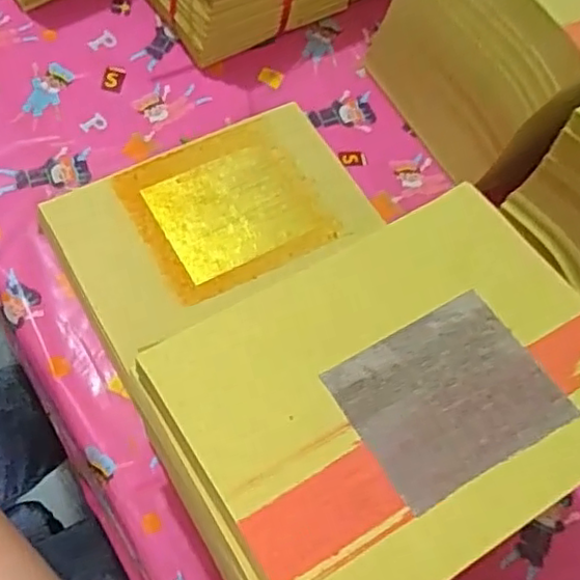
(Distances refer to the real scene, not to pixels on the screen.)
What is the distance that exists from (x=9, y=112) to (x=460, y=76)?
0.36 meters

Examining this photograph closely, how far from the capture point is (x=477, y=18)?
0.51m

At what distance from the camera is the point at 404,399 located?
0.36m

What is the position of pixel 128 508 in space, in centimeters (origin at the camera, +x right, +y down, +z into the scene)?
(-10.8, 14.5, 43.5)

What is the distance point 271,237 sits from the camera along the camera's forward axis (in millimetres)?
517

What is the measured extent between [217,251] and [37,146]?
0.598 feet

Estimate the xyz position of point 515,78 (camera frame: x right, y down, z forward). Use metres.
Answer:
(0.149, -0.144, 0.501)

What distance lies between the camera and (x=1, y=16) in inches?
23.03

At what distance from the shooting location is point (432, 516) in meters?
0.33

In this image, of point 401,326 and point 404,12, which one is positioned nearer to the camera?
point 401,326

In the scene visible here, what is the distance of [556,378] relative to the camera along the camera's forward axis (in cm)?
37.6

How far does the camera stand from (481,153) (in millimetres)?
567

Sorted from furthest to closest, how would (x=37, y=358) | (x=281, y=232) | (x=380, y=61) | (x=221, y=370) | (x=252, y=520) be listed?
(x=380, y=61), (x=281, y=232), (x=37, y=358), (x=221, y=370), (x=252, y=520)

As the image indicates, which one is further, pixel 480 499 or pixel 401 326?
pixel 401 326

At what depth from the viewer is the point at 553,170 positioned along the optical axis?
49.7 centimetres

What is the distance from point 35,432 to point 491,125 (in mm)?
486

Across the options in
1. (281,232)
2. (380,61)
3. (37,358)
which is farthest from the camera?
(380,61)

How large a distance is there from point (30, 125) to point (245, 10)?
7.99 inches

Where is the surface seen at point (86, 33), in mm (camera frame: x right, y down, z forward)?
(-184, -231, 595)

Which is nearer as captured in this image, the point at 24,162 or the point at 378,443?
the point at 378,443

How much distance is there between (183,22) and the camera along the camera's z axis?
590mm

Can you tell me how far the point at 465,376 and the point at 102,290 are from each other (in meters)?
0.25

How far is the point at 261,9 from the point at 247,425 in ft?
1.31
